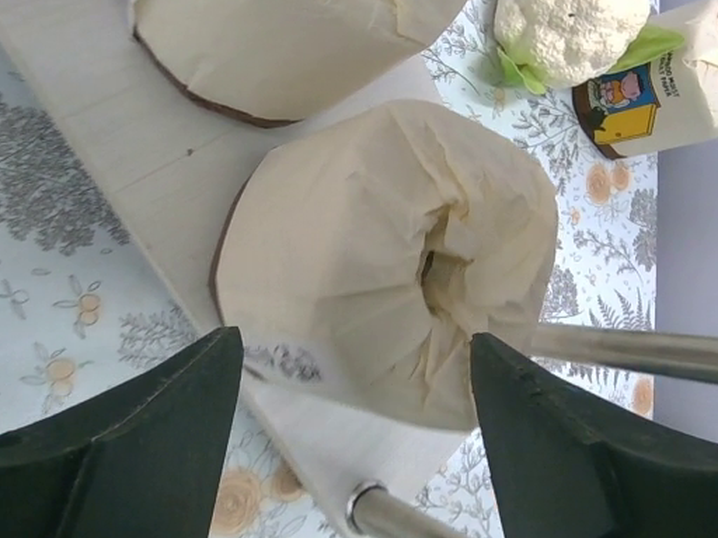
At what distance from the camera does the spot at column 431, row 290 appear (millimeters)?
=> 195mm
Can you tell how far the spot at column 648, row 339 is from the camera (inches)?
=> 12.0in
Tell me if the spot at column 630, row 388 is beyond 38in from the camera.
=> no
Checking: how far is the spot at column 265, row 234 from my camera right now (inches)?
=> 7.9in
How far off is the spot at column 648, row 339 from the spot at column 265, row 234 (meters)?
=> 0.227m
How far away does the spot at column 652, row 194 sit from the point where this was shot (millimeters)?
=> 600mm
